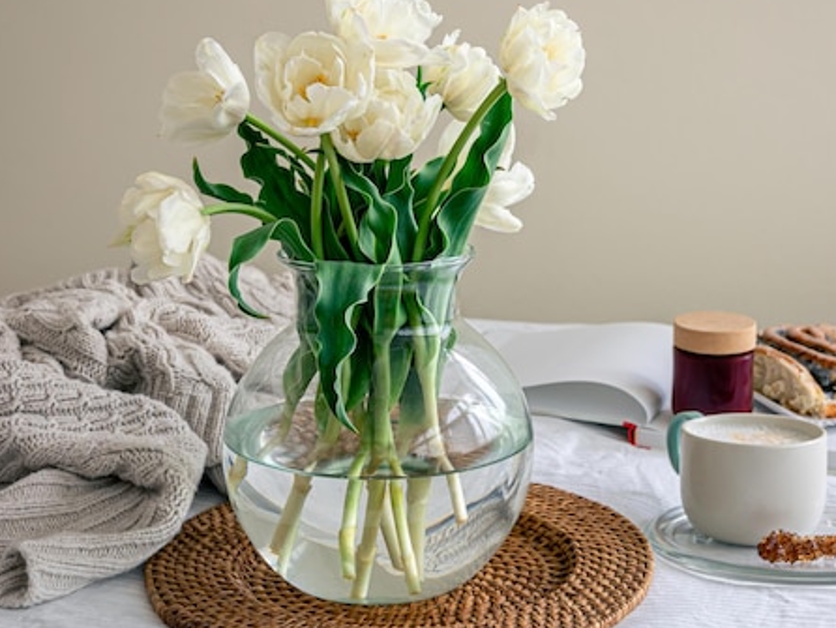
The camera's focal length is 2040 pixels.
is the white ceramic mug over 8.2cm wide
Write 1 for yes and 0 for no. 1
More than 30cm wide: is that true of the round glass vase near column 381, row 441? Write 1 for yes and 0 for no. 0
How far does the open book near column 645, row 394 lie from the point of view of this shot? 176cm
How far are the open book near column 645, row 394 and the glass saucer near column 816, row 572 from each other? 42cm
